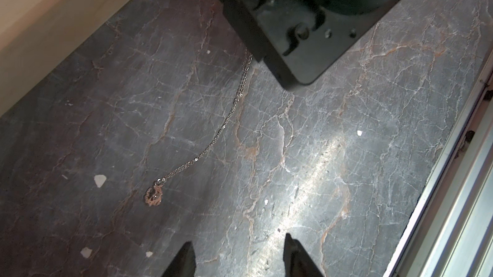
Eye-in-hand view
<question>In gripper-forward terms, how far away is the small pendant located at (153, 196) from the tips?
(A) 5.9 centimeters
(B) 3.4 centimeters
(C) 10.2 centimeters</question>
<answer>(A) 5.9 centimeters</answer>
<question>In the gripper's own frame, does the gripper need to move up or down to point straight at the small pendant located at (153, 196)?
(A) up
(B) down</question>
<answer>(B) down</answer>
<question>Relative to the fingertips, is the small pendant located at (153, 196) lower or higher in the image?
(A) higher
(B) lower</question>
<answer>(A) higher</answer>
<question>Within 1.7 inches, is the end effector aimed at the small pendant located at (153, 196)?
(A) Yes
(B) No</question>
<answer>(B) No</answer>
